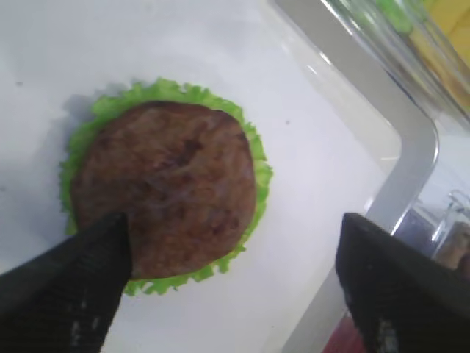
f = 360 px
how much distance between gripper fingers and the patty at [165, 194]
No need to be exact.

52 millimetres

